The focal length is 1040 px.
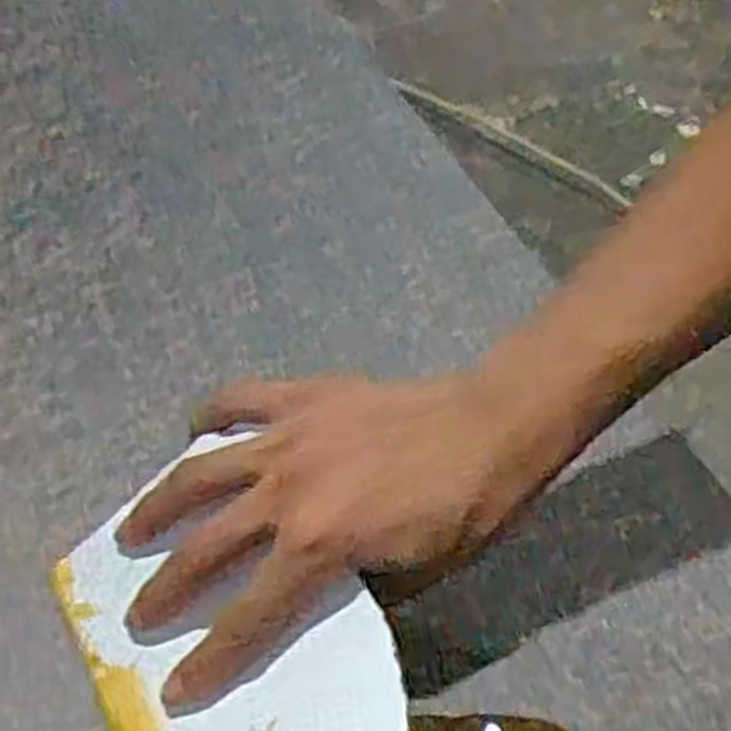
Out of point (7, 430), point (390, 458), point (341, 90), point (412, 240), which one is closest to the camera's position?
point (390, 458)

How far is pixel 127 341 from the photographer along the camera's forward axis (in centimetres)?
53.1

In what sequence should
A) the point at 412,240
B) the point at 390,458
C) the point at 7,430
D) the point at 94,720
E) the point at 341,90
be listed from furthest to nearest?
the point at 341,90 → the point at 412,240 → the point at 7,430 → the point at 94,720 → the point at 390,458

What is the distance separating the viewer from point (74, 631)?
0.434 metres

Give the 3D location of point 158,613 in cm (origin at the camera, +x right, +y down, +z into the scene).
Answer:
(-7.9, 9.4, 40.0)

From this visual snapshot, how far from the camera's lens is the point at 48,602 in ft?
1.453

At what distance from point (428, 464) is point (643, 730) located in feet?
0.486

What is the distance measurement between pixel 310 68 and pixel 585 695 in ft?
1.405

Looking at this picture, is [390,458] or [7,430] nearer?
[390,458]

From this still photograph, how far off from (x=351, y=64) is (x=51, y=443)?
1.083 feet

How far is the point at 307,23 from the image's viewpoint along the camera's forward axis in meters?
0.704

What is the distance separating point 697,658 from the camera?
43.2 cm

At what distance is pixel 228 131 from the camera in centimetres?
62.8

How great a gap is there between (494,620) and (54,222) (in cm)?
32.2

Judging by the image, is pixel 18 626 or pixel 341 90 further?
pixel 341 90

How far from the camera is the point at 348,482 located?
1.197 feet

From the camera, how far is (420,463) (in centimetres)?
36.9

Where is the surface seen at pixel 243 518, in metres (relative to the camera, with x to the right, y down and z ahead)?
(-0.044, 0.055, 0.381)

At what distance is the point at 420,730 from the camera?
413mm

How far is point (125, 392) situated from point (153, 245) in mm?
99

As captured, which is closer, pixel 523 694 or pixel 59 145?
pixel 523 694

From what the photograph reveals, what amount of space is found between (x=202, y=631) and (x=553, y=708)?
0.144m

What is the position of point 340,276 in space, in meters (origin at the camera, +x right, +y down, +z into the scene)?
(-0.014, -0.048, 0.559)
